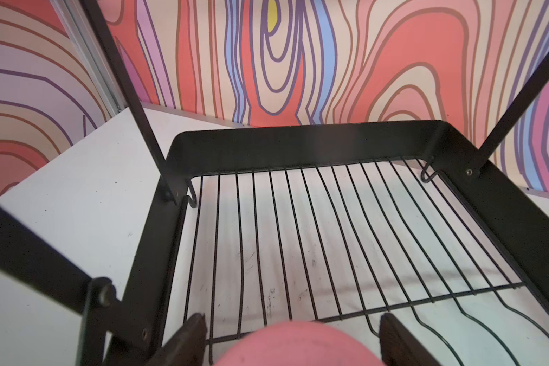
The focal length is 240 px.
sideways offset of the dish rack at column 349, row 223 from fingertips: Right: 5.6 centimetres
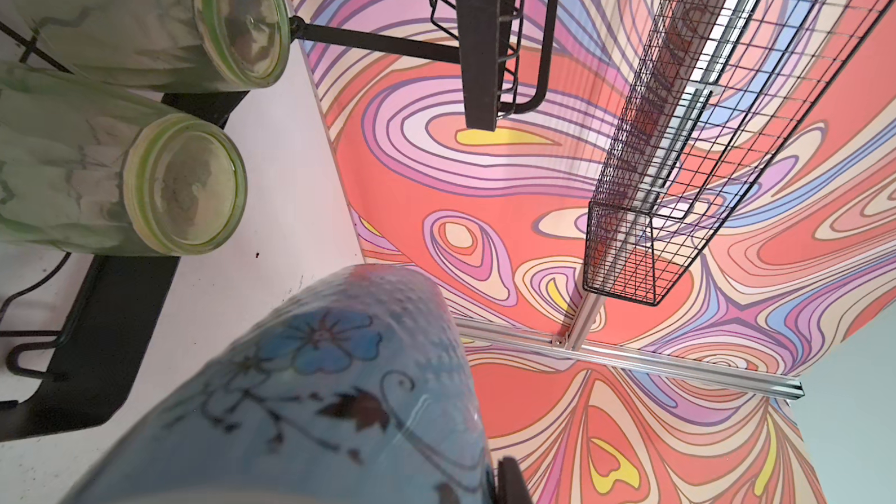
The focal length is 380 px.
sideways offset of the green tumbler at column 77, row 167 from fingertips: Left: 16.2 centimetres
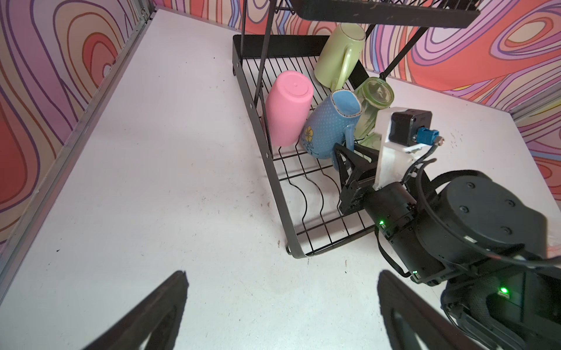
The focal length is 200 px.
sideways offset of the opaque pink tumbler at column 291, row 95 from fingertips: Right: 1.6 centimetres
